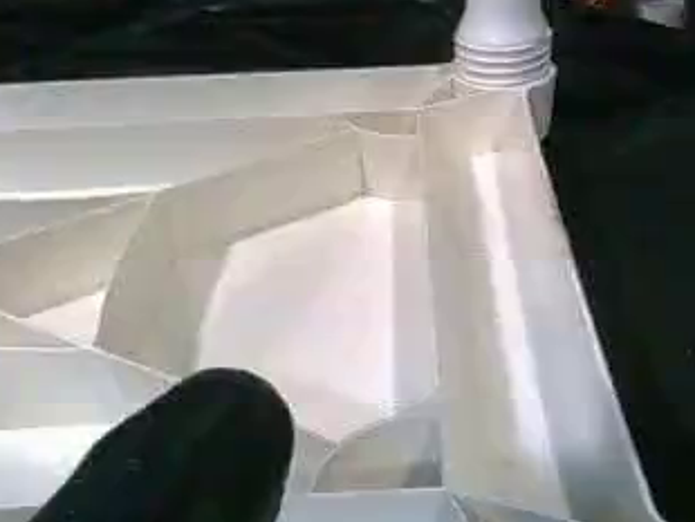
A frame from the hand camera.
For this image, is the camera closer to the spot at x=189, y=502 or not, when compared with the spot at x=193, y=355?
Yes
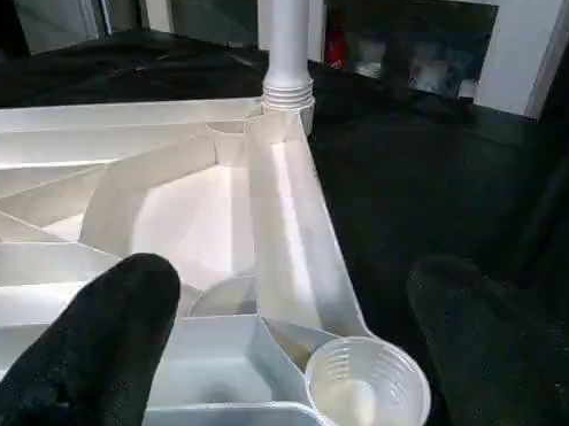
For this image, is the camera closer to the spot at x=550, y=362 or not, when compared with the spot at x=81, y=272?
Yes
